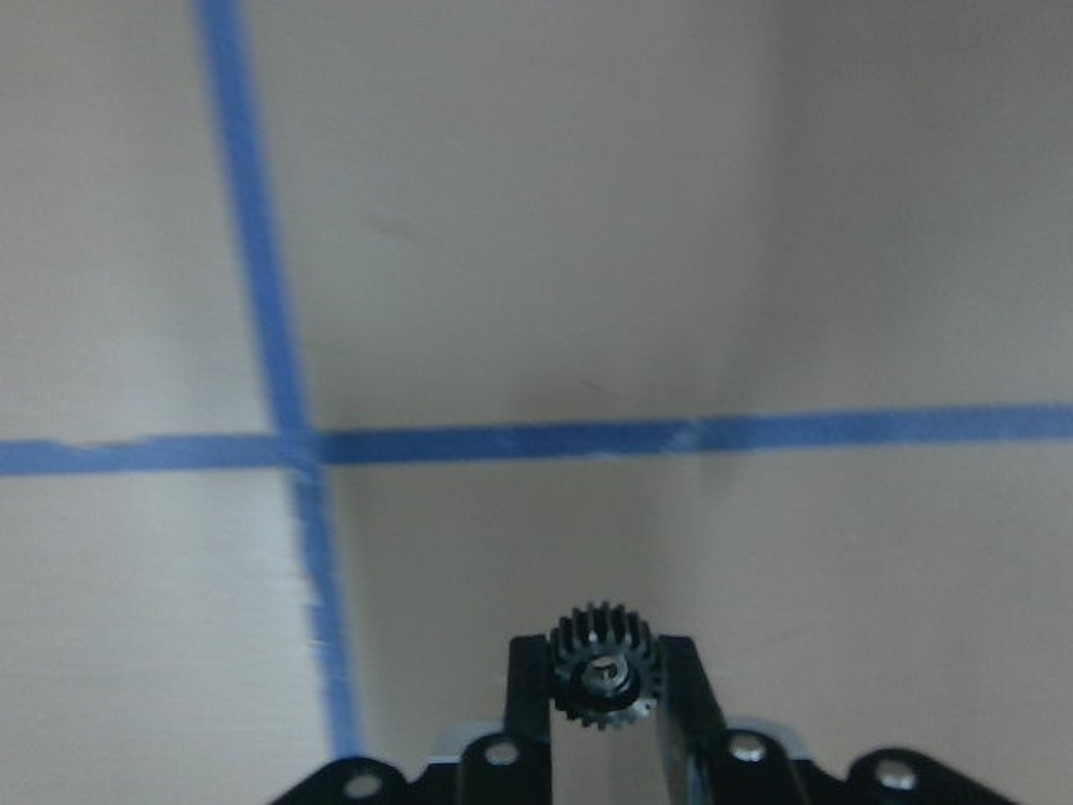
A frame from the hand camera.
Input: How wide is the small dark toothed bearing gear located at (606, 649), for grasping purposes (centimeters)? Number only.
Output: 1.9
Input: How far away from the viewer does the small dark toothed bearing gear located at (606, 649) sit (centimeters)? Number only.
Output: 14.6
